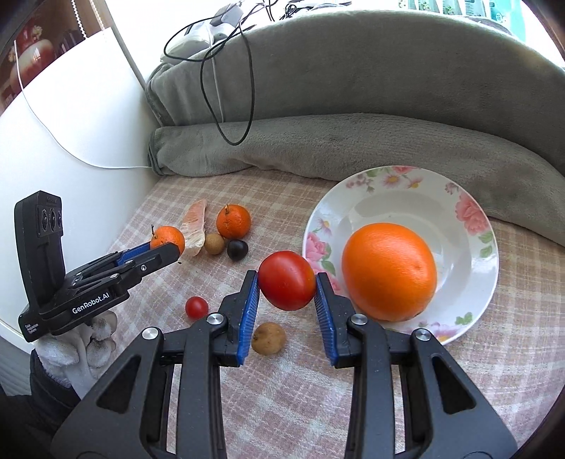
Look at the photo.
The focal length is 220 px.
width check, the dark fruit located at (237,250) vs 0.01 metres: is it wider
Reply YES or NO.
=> YES
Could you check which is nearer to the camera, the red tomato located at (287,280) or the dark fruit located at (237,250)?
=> The red tomato, by the look of it.
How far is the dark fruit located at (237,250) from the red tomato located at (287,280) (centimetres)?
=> About 12.5 centimetres.
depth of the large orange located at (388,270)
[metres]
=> It's 0.116 metres away.
